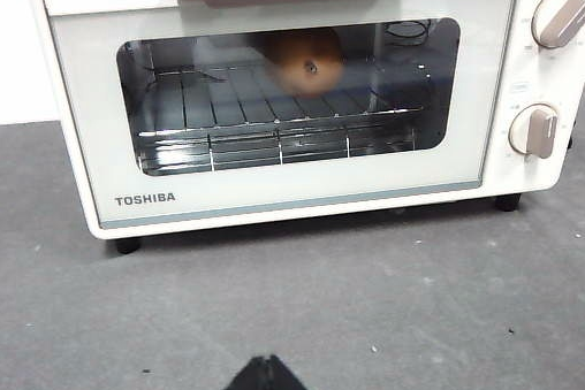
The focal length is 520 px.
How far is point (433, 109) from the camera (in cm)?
36.8
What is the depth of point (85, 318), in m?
0.34
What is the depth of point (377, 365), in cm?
29.2
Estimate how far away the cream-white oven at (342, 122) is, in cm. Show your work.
Real size ≈ 35.4 cm
Edge pixels: (61, 122), (574, 122)
Size in pixels = 574 − 61 = 513 px
Depth = focal length × real size / size in pixels = 520 × 35.4 / 513 = 35.9 cm
